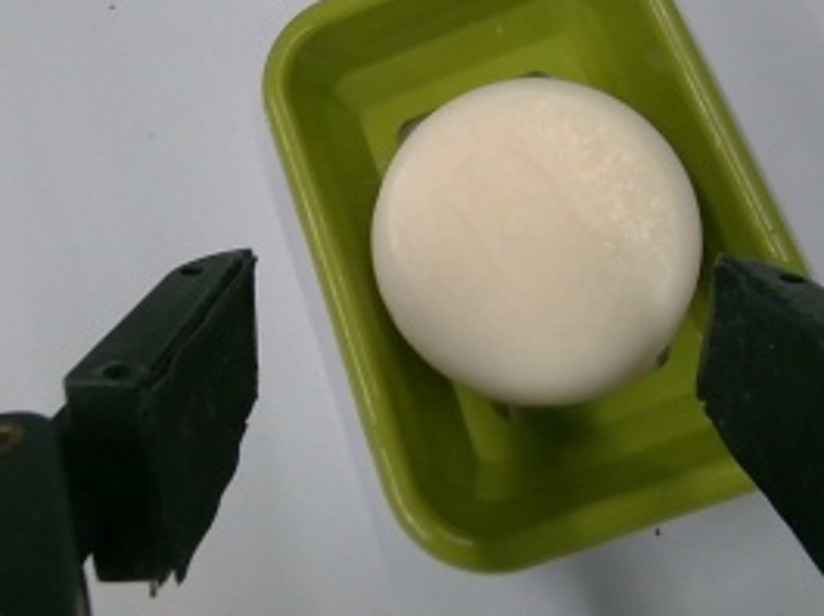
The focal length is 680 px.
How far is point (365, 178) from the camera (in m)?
0.166
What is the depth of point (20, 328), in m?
0.190
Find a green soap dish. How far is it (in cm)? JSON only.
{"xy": [337, 104], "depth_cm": 16.9}
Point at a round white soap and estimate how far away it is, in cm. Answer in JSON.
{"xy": [533, 241], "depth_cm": 12.5}
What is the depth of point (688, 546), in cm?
15.3
